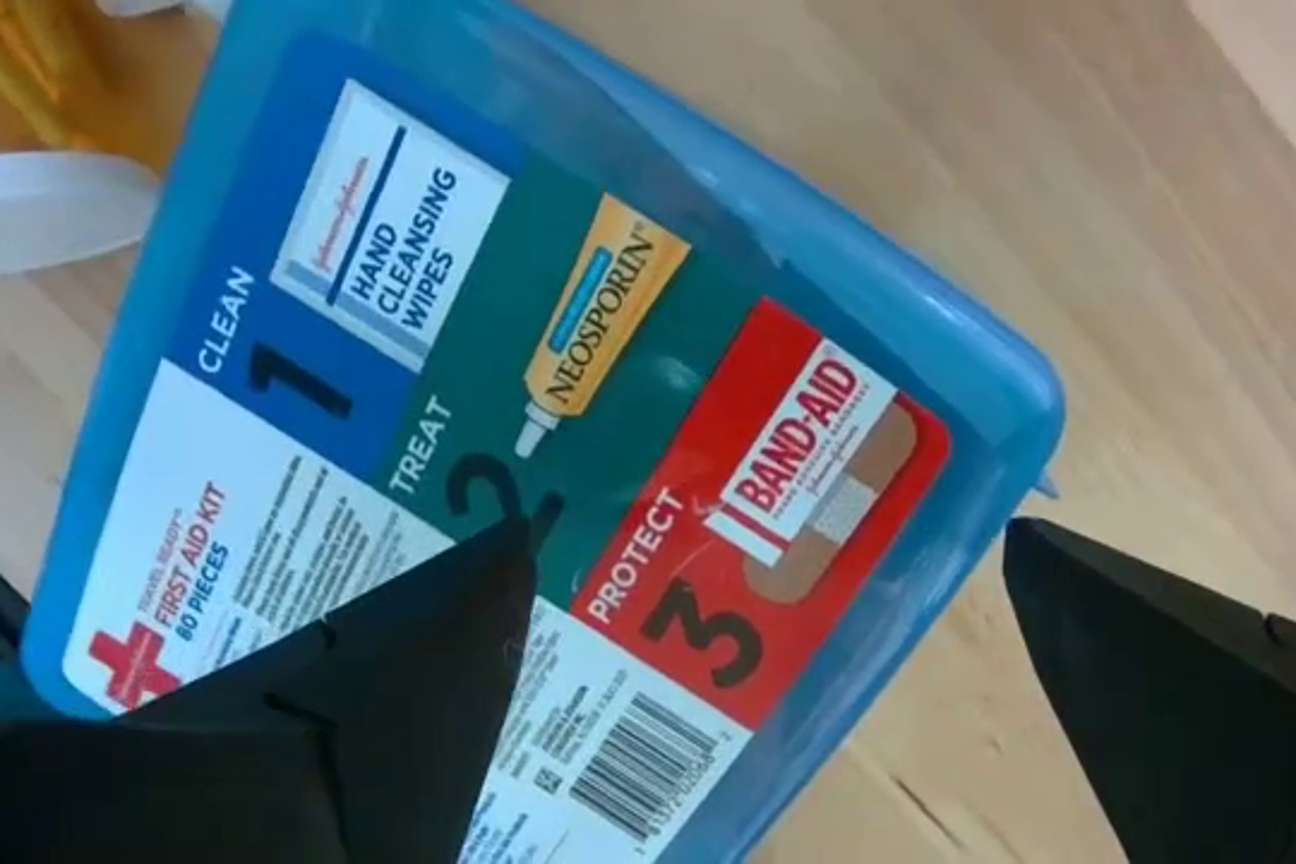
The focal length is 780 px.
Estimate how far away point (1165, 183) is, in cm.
13.4
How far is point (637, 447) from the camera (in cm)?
11.5
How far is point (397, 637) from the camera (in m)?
0.07
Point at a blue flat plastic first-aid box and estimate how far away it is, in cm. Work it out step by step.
Pixel: (555, 457)
Edges: (121, 309), (924, 632)
Size in pixels = sqrt((924 - 121)^2 + (632 - 309)^2) = 866 px
True size ≈ 13.7 cm
Depth = focal length * true size / size in pixels = 780 * 13.7 / 866 = 12.3 cm
